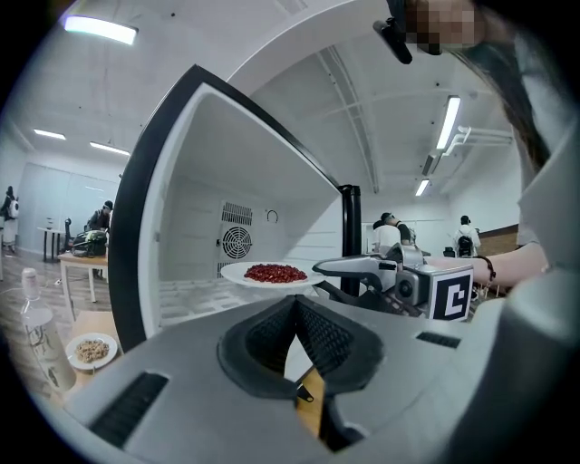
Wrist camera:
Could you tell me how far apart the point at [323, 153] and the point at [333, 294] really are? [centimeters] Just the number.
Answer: 309.5
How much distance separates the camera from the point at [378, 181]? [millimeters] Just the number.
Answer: 3566
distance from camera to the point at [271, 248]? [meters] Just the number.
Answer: 0.423
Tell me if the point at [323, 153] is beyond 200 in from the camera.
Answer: no
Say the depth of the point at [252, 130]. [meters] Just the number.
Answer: 0.151
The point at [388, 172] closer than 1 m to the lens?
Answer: no
